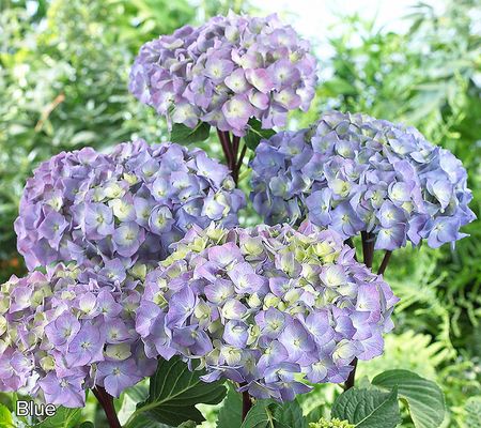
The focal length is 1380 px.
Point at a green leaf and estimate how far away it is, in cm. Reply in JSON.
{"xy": [189, 133], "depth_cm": 118.4}
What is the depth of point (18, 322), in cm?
102.8
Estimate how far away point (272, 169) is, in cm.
115.0
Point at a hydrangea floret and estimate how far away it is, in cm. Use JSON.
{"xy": [266, 308], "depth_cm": 95.2}
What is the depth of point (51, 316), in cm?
100.0
